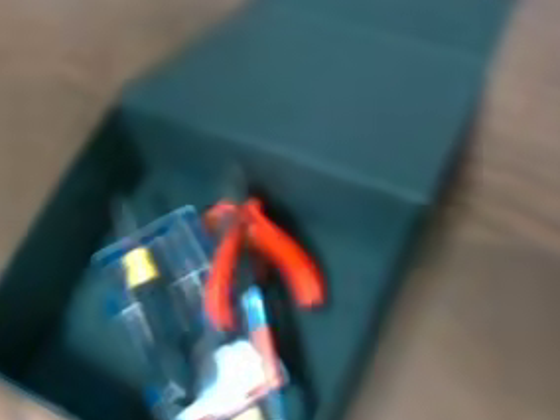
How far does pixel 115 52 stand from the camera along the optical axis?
1.706 feet

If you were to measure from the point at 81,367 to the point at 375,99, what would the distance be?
0.836 feet

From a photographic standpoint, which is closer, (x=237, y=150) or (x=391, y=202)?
(x=391, y=202)

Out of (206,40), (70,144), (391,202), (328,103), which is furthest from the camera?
(70,144)

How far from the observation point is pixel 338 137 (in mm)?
380

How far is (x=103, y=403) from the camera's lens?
15.29 inches

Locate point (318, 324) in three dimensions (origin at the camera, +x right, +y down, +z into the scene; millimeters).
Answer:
(24, 72, 398)

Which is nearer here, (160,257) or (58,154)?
(160,257)

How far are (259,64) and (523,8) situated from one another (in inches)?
8.28

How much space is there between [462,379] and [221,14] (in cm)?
33.5

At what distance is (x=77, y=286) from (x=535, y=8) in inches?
15.34

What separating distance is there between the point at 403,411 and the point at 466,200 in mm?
145

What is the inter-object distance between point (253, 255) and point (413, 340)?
110 mm

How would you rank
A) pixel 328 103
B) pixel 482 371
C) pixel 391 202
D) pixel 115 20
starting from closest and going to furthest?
pixel 391 202 < pixel 482 371 < pixel 328 103 < pixel 115 20

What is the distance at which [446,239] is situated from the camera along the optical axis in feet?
1.37

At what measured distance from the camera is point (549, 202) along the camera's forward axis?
16.63 inches

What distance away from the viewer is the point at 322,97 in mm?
412

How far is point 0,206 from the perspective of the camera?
46.6 cm

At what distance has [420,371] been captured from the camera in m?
0.38

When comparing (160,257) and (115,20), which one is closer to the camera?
(160,257)

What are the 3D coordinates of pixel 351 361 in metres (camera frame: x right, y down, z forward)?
(0.041, 0.087, 0.364)

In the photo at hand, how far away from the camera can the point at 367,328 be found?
1.220 ft

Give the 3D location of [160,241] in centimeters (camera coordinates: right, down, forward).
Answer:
(-7.4, 2.0, 39.4)
